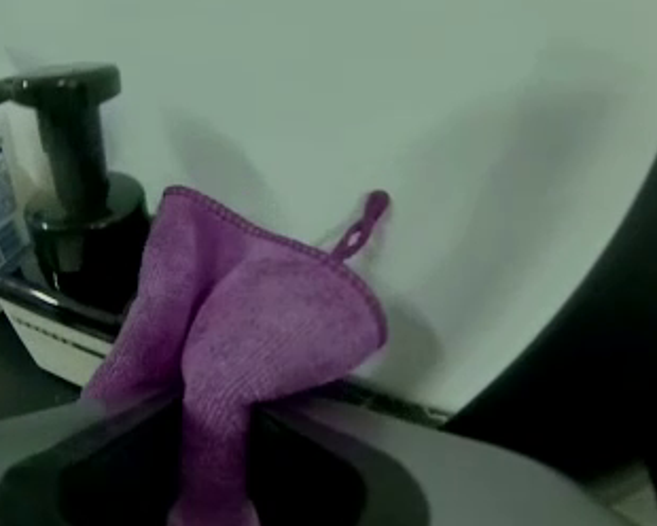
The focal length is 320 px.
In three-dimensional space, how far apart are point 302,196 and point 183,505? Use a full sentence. From point 302,196 to point 183,505 it is 12.1cm.
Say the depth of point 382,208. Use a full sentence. Seen from the camera, point 382,208 lies at a depth of 12.0cm.
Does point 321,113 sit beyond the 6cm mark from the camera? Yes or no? yes
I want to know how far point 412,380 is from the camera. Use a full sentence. Relative to the camera, point 412,380 sits at a depth of 17.1cm.
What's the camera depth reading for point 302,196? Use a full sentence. The depth of point 302,196 is 12.2cm.
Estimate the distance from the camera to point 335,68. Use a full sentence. The estimated depth of point 335,68 from the camera is 9.3cm.
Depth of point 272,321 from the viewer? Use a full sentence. The image puts point 272,321 at a depth of 9.8cm.
